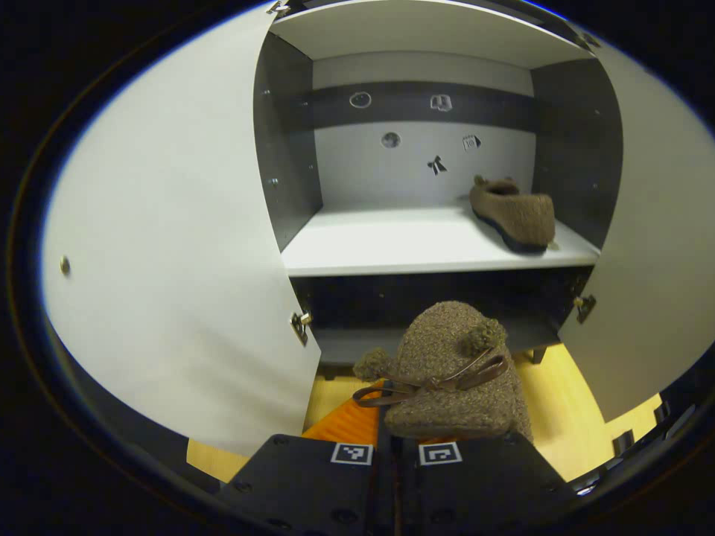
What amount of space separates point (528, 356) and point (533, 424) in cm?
19.4

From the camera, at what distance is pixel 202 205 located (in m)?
0.15

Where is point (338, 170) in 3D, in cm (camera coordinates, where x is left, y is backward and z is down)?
(4.7, -46.9, -23.6)

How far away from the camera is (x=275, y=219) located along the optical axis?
12.23 inches

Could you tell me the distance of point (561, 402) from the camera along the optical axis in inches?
10.76

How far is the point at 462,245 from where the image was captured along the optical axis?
0.30m

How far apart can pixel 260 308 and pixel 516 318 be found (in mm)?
437

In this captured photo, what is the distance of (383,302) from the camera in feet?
1.59

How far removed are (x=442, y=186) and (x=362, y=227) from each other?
0.733 ft

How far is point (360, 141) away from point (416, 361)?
1.542 feet

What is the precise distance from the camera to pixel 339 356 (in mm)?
377

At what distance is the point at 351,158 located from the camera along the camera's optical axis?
0.45 meters

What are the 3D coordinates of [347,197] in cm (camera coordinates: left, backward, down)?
(2.6, -50.6, -17.6)

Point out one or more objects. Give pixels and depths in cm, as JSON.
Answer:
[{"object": "shelf", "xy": [397, 246], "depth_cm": 31.5}]

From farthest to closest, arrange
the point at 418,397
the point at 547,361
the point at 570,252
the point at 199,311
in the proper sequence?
the point at 547,361 → the point at 570,252 → the point at 199,311 → the point at 418,397

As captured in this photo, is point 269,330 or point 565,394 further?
point 565,394

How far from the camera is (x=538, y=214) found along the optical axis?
21.1cm

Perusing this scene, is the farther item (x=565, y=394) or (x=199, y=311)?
(x=565, y=394)
